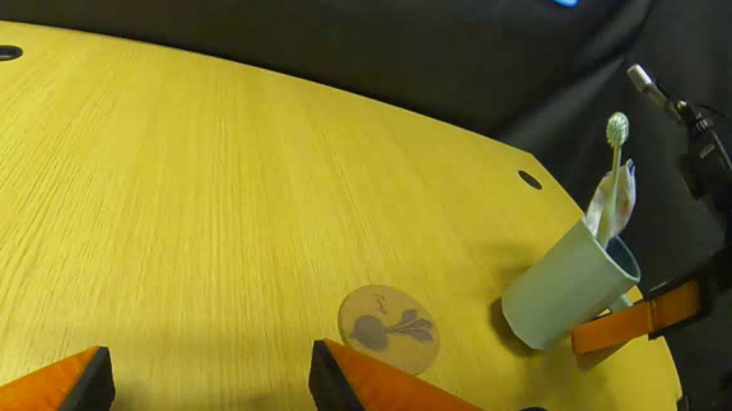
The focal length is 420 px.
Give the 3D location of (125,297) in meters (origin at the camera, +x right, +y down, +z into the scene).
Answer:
(-0.128, 0.061, 0.191)

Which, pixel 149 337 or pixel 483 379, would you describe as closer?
pixel 149 337

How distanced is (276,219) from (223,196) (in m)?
0.047

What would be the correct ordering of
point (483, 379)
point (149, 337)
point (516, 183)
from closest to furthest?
point (149, 337)
point (483, 379)
point (516, 183)

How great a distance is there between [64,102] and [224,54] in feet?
0.931

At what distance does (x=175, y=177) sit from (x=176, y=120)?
0.101 m

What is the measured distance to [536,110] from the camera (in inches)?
32.76

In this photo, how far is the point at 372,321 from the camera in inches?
10.92

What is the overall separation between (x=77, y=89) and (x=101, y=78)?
0.044 meters

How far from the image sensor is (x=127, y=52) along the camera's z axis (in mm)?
428

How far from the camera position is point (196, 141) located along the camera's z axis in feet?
1.133

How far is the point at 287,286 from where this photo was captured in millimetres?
265

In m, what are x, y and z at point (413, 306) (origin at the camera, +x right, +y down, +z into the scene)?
(0.041, 0.088, 0.313)

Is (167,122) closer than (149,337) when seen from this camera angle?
No

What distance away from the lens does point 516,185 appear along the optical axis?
0.673 metres

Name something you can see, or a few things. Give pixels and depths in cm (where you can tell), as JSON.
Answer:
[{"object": "toothbrush", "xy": [618, 143]}, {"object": "cup", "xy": [569, 302]}, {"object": "coaster", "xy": [387, 328], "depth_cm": 27.9}, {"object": "desk", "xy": [40, 224], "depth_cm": 18.9}]

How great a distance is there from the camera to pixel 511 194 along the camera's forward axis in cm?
62.0

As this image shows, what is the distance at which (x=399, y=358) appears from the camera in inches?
10.35
